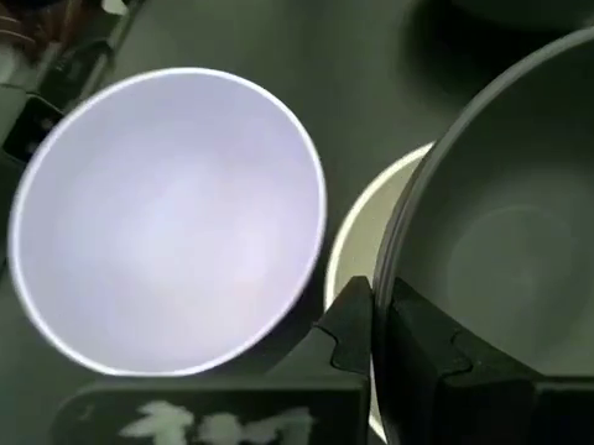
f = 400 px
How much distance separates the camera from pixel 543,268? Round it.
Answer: roughly 0.13 m
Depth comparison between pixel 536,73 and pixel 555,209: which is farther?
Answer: pixel 555,209
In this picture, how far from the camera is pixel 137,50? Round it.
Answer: roughly 0.32 m
